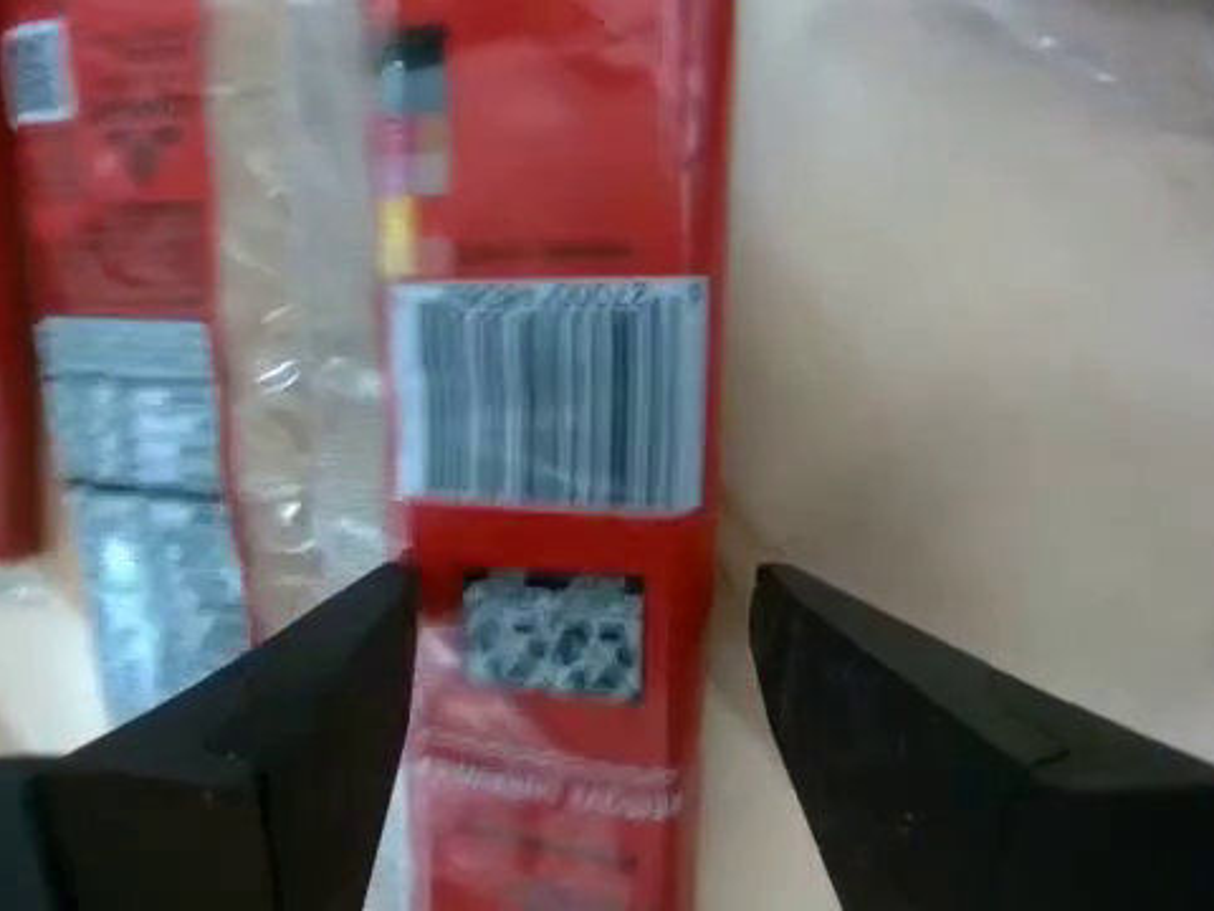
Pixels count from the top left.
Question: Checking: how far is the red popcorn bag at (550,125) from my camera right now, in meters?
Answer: It's about 0.091 m away.

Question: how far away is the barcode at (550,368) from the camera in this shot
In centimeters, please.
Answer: Estimated at 9.7 cm.

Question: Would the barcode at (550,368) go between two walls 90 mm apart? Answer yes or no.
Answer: yes

